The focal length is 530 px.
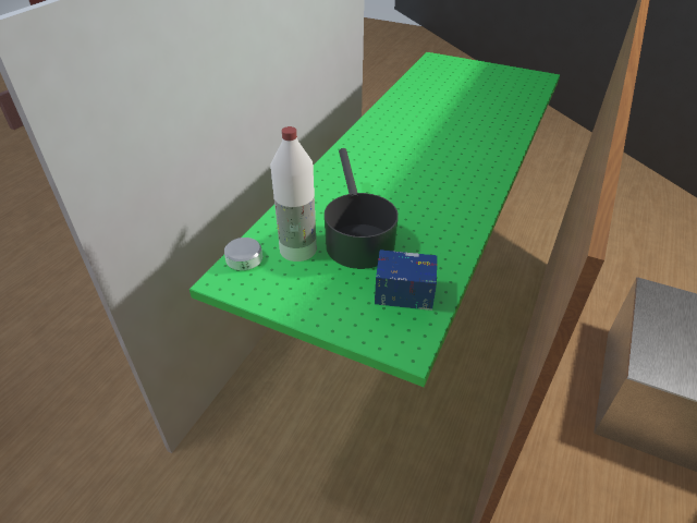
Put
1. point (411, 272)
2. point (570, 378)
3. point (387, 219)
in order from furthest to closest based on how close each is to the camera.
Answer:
point (570, 378) → point (387, 219) → point (411, 272)

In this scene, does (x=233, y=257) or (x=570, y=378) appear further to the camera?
(x=570, y=378)

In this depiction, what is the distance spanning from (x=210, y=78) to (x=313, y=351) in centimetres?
117.3

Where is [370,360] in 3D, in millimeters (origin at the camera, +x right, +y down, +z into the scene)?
(43, 191, 1022)

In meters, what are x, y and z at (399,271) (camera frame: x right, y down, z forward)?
(0.104, 0.021, 1.082)

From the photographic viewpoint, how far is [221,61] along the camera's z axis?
1.490 metres

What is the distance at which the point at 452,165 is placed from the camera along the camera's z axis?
154.4 cm

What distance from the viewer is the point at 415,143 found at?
5.377 feet

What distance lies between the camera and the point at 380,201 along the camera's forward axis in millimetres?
1261

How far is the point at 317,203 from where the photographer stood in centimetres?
139.8

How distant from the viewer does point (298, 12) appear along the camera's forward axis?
5.842 ft

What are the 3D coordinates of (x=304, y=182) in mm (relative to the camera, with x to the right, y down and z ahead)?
(-91, -163, 1092)

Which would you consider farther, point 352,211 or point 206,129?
point 206,129

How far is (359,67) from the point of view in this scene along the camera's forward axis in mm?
2369

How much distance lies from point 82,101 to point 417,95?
1157 mm

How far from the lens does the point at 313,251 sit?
1230mm

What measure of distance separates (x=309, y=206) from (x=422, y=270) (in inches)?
10.96

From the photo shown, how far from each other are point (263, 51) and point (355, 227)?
72.6cm

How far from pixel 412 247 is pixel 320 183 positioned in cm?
35.9

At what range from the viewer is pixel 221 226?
1.732m

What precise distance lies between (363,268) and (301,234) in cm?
16.1

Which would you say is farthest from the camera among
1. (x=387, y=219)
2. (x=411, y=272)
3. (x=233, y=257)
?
(x=387, y=219)
